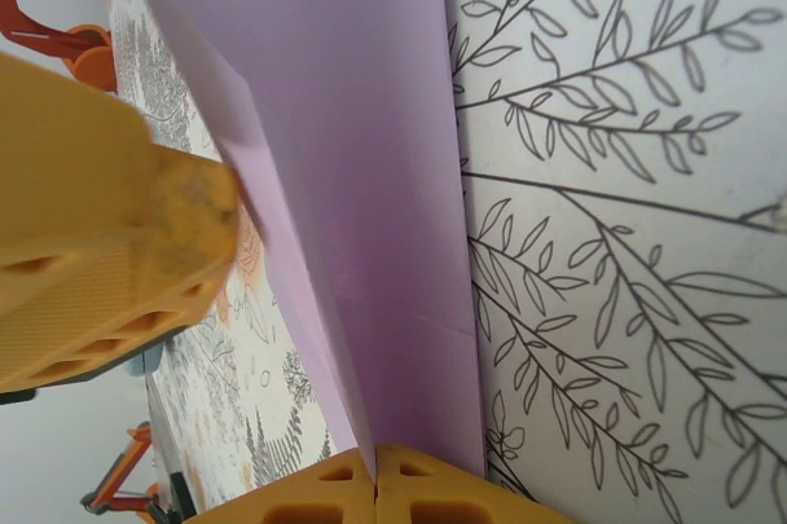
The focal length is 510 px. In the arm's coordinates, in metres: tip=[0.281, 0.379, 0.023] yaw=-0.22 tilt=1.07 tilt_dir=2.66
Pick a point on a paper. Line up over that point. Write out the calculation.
Paper: at (361, 172)
Going straight down, the gripper lands at: (421, 458)
Gap right in the image ≈ -0.001 m
Gap up in the image ≈ 0.053 m
Image right, in the arm's axes = (cos(yaw), sin(yaw)) = (cos(-0.22), sin(-0.22)) = (0.976, -0.218)
Image up, in the arm's axes = (-sin(yaw), cos(yaw)) = (0.218, 0.976)
Move = gap right × image right + gap up × image up = -0.001 × (0.976, -0.218) + 0.053 × (0.218, 0.976) = (0.011, 0.052) m
Target = tip + move = (0.281, 0.379) + (0.011, 0.052) = (0.292, 0.431) m
Length of the move = √(0.011² + 0.052²) = 0.053 m
Lined up to begin with (within 0.02 m)? 0.053 ≥ 0.02, so no
